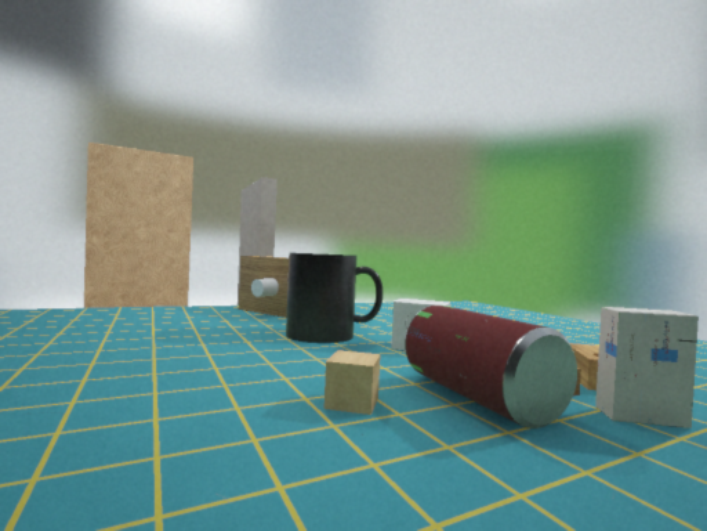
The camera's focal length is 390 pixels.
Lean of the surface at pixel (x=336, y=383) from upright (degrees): 0 degrees
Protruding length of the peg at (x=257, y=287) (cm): 3.4 centimeters
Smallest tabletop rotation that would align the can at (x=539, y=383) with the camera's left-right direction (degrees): 65 degrees
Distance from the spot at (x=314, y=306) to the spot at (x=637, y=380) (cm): 31.7 centimeters
